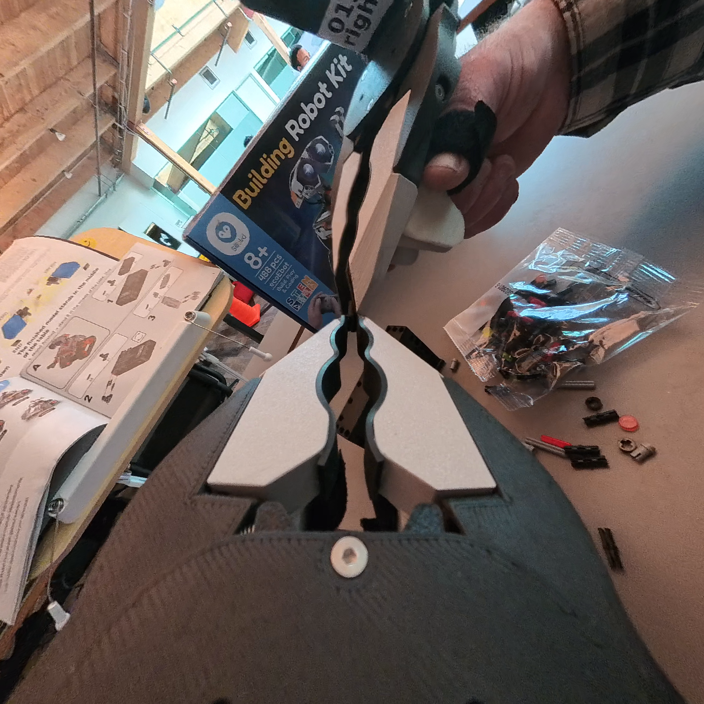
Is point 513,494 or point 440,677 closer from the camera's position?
point 440,677

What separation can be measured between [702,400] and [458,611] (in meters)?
0.19

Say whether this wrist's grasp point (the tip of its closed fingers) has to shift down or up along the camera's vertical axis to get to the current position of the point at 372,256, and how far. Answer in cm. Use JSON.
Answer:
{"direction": "up", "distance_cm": 3.0}

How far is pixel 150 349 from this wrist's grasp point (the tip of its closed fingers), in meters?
0.25

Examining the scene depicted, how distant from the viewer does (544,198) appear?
11.61 inches

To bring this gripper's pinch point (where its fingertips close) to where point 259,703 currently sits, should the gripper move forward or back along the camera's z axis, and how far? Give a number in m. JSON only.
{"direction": "back", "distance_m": 0.115}

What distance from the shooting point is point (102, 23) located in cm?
389.8

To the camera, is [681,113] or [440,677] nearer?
[440,677]

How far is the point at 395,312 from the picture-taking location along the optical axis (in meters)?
0.37

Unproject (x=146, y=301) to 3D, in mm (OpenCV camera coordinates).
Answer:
(-227, -56, 326)

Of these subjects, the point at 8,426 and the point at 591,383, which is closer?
the point at 591,383

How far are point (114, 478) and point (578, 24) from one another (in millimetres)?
456

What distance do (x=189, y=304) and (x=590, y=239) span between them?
373 mm

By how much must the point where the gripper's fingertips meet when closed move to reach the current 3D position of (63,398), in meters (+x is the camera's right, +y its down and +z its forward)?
(-0.278, 0.060, 0.133)

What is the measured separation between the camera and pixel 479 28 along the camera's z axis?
110.5cm

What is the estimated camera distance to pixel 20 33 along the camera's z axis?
3088 mm

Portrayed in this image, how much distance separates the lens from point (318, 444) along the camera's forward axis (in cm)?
7.3

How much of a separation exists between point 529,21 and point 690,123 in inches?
7.14

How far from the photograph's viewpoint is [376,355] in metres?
0.10

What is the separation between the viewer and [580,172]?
280 mm

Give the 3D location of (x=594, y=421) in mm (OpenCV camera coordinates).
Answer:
(140, 40, 170)

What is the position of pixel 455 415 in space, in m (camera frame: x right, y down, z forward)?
(0.029, 0.017, 0.081)

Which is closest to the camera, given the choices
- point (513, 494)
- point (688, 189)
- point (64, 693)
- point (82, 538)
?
point (64, 693)

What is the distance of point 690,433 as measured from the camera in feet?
0.47

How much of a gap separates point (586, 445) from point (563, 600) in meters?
0.16

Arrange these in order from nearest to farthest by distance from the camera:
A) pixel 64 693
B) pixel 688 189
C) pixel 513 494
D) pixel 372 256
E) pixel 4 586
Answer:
pixel 64 693 → pixel 513 494 → pixel 372 256 → pixel 688 189 → pixel 4 586

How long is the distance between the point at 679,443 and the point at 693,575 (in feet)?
0.18
